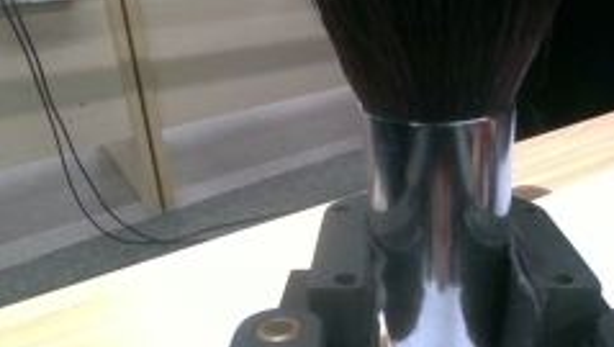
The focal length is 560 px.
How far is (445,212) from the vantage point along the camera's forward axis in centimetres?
7.9

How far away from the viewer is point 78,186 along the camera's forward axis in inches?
56.82

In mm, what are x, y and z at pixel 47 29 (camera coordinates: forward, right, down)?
(1208, -512, -286)

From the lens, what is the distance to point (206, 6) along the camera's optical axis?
4.475 feet

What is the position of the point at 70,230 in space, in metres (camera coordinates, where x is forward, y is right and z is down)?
(1.487, -0.589, 0.146)

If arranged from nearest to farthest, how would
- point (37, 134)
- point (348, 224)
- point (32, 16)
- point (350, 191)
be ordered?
point (348, 224), point (32, 16), point (37, 134), point (350, 191)

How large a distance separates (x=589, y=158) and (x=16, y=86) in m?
1.12

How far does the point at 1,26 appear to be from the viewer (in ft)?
3.81

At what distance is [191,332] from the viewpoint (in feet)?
1.08

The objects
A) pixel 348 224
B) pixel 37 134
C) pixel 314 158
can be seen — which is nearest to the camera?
pixel 348 224

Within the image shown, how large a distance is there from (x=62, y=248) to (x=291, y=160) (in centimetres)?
68.7

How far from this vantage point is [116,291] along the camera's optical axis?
0.37 m

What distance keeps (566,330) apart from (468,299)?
1.7 cm

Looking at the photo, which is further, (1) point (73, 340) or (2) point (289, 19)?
(2) point (289, 19)

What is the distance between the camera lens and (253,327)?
7.1 cm

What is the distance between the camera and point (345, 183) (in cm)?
171.7

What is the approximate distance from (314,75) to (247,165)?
348 millimetres

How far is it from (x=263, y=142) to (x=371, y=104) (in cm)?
165.7

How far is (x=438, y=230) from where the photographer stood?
0.264 ft

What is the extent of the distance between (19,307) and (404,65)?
0.36 m

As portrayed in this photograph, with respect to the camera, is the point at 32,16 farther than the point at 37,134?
No

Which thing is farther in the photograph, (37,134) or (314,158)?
(314,158)

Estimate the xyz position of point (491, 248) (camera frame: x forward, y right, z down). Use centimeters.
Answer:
(8.2, 2.9, 1.1)
